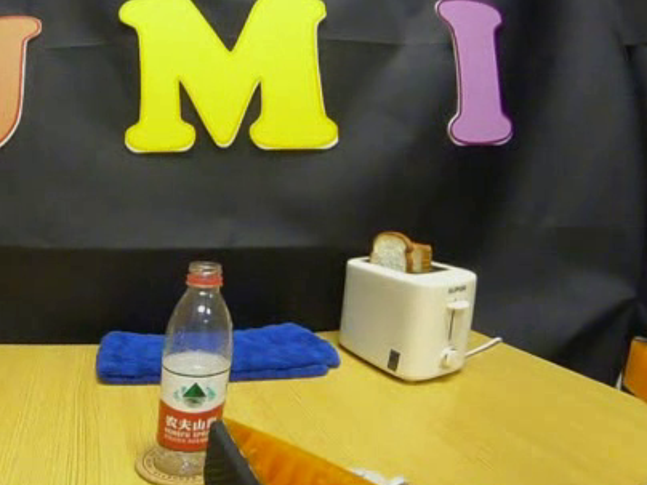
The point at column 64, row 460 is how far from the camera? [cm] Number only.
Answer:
38.7
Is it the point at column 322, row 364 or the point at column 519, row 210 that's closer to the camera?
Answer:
point at column 322, row 364
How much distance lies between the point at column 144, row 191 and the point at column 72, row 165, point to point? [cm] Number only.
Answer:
11.9
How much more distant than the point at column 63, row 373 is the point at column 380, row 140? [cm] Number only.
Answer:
24.6
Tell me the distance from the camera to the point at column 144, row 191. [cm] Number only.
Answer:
72.1
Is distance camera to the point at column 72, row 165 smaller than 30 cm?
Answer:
Nope
